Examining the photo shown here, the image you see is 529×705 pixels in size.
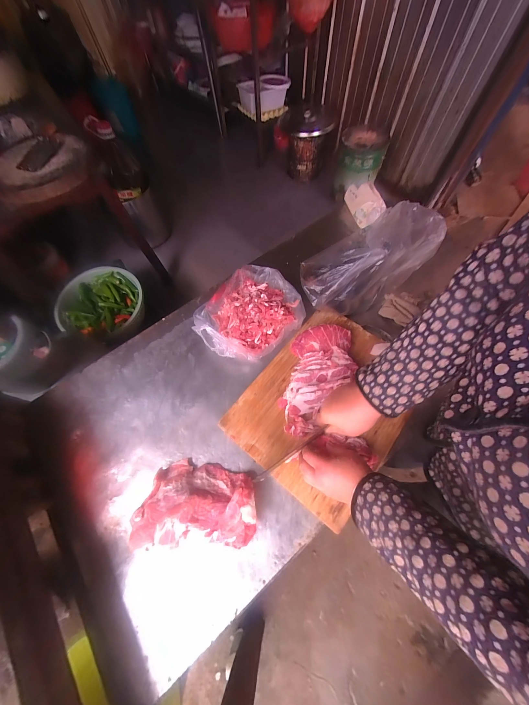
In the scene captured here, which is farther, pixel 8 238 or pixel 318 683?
pixel 8 238

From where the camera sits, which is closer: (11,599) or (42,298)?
(11,599)

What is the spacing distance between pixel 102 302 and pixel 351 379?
1001 millimetres

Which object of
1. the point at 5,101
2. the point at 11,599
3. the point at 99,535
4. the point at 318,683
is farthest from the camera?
the point at 5,101

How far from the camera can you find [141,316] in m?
1.006

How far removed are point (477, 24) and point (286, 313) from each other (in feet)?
5.436

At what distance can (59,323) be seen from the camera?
103.6cm

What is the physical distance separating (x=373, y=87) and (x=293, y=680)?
9.208 ft

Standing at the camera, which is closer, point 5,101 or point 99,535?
point 99,535

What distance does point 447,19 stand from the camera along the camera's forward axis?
1114 millimetres

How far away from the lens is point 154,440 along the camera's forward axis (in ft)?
1.773

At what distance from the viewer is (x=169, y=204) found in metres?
1.569

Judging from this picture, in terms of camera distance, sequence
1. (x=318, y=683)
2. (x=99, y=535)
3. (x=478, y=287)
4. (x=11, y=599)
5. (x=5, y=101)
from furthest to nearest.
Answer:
(x=5, y=101), (x=318, y=683), (x=99, y=535), (x=11, y=599), (x=478, y=287)

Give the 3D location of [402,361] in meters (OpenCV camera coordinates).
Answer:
(0.190, 0.012, 0.340)

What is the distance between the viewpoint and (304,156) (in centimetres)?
155.9

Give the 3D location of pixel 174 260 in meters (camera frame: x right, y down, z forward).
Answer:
(-0.577, -0.591, 1.573)

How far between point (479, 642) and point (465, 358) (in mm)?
265

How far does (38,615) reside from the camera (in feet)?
1.213

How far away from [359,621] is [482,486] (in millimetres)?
1084

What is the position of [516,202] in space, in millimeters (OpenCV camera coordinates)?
(1583, -943, 1545)

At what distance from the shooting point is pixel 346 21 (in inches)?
50.70

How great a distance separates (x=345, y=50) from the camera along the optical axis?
1.412 meters

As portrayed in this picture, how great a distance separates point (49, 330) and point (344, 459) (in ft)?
5.140
